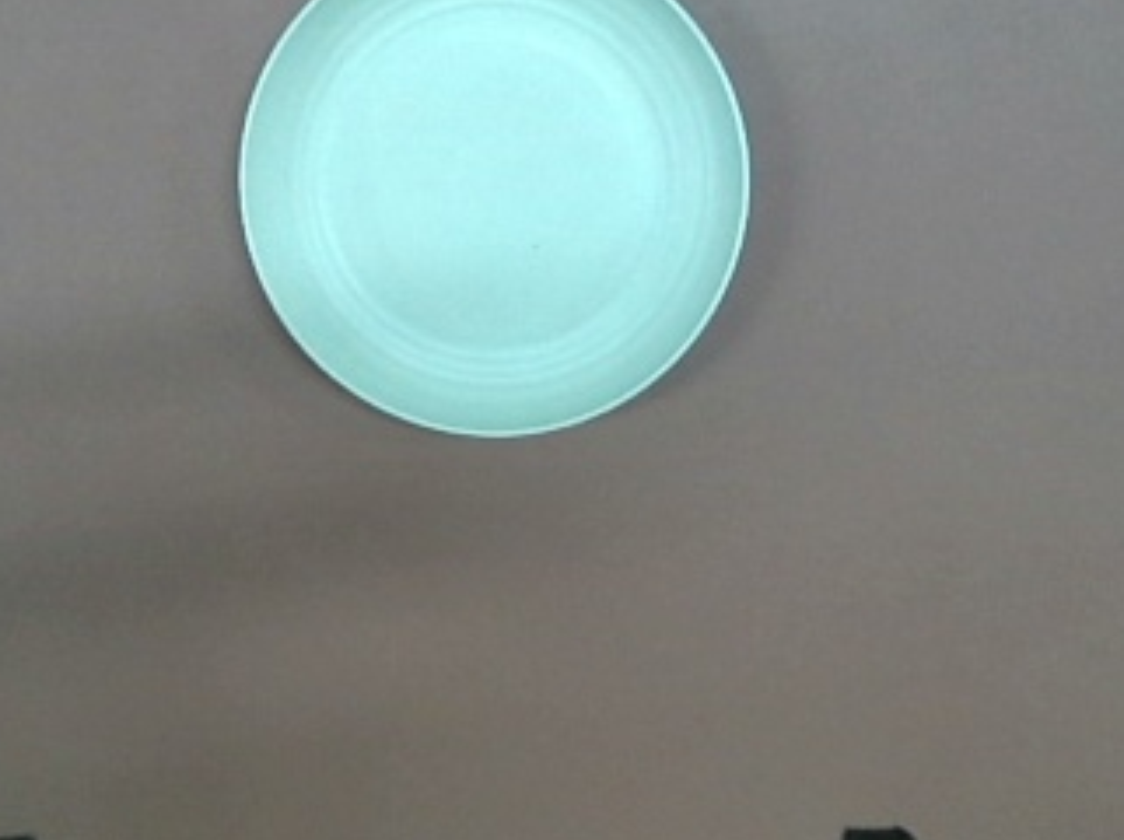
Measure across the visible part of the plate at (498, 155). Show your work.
Real size: about 22.3 cm
Opposite edges: (243, 182), (747, 182)
Size in pixels = 747 - 243 = 504 px
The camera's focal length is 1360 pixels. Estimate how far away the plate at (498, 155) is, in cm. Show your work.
Distance from the camera = focal length * real size / size in pixels = 1360 * 22.3 / 504 = 60.2 cm
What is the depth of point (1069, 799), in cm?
66.9
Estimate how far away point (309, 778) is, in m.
0.680
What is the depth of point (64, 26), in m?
0.606
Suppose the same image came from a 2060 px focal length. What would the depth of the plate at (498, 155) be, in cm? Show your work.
Distance from the camera = focal length * real size / size in pixels = 2060 * 22.3 / 504 = 91.1 cm
